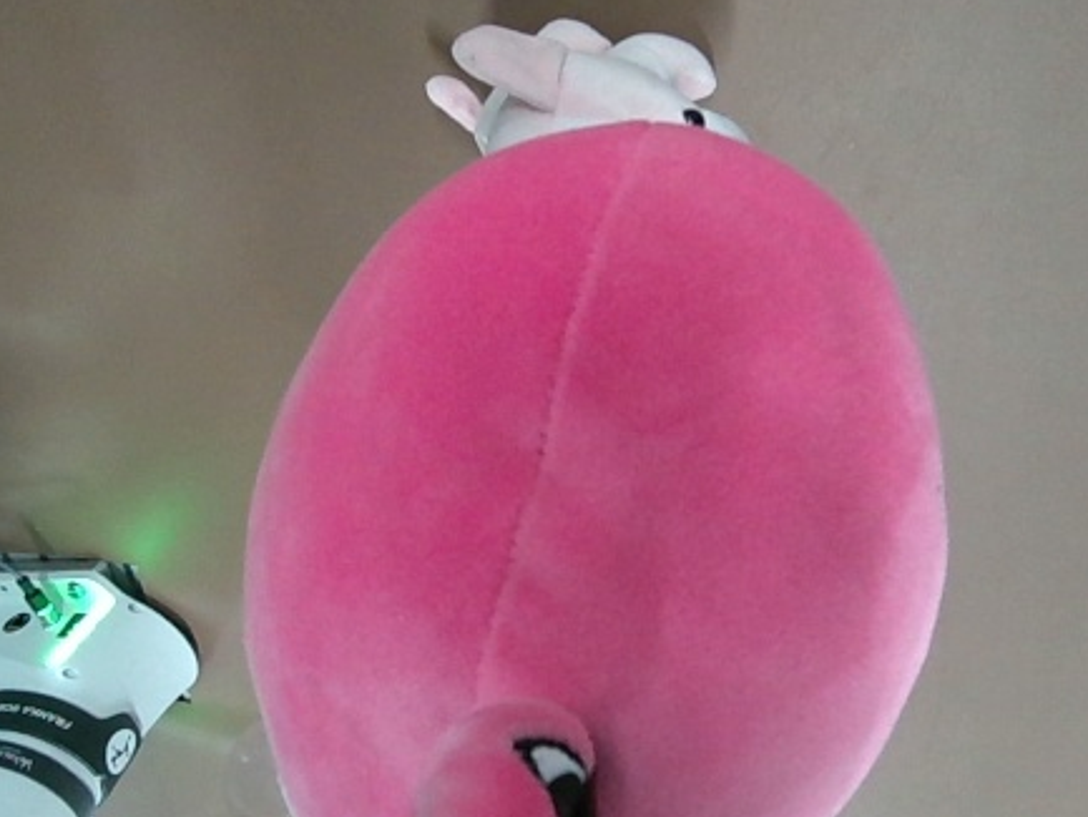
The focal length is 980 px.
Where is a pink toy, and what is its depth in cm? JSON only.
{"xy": [596, 498], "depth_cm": 16.6}
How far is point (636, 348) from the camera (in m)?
0.17
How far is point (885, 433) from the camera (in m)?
0.18
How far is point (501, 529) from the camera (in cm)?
16.5
